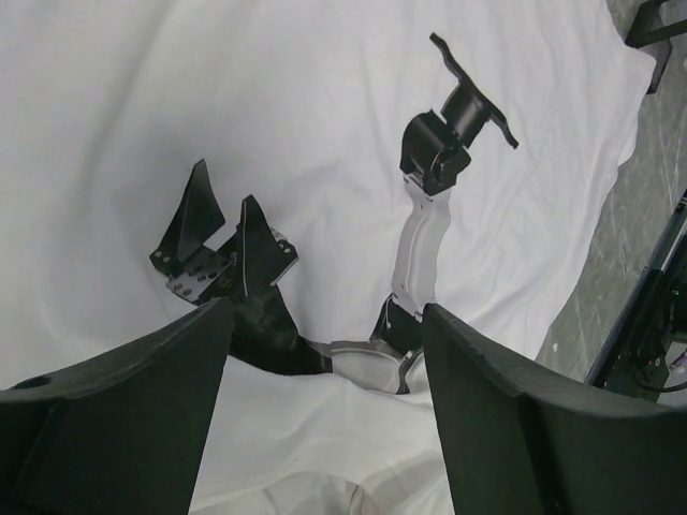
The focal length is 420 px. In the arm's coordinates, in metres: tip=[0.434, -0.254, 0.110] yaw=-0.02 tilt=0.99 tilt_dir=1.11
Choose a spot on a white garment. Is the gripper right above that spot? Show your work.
White garment: pixel (294, 96)
Where the gripper would land: (238, 288)
Gap right in the image ≈ 0.031 m
Gap up in the image ≈ 0.109 m
Image right, in the arm's axes = (cos(yaw), sin(yaw)) = (cos(-0.02), sin(-0.02)) = (1.000, -0.020)
Image up, in the arm's axes = (-sin(yaw), cos(yaw)) = (0.020, 1.000)
Move = gap right · image right + gap up · image up = 0.031 · (1.000, -0.020) + 0.109 · (0.020, 1.000) = (0.033, 0.108) m
New position = tip + move = (0.434, -0.254) + (0.033, 0.108) = (0.467, -0.146) m
Distance to move = √(0.033² + 0.108²) = 0.113 m
Lined up (within 0.02 m)? 0.113 ≥ 0.02, so no
